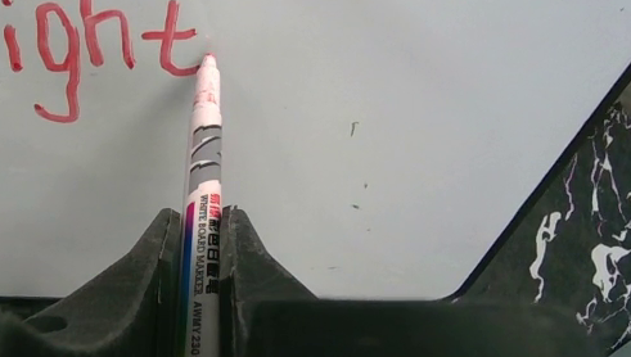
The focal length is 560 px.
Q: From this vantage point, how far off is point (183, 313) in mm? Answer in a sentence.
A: The camera is 111 mm from point (183, 313).
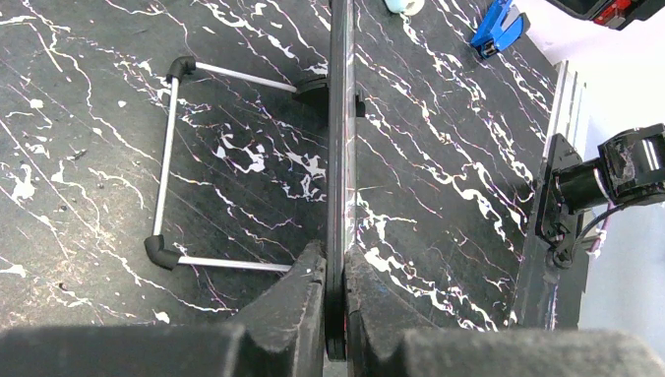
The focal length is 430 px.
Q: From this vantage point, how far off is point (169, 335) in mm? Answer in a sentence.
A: The camera is 33 mm from point (169, 335).
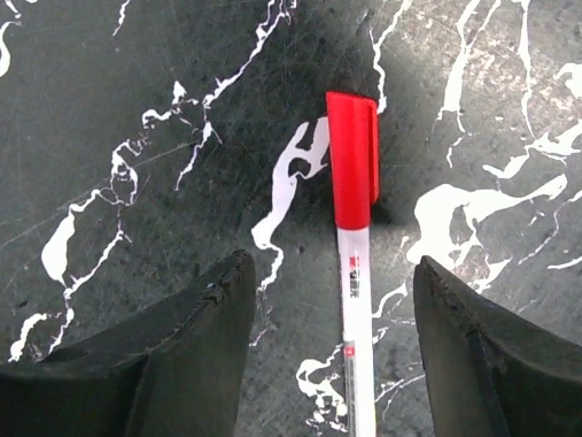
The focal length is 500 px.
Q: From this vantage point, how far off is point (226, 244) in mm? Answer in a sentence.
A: The camera is 169 mm from point (226, 244).
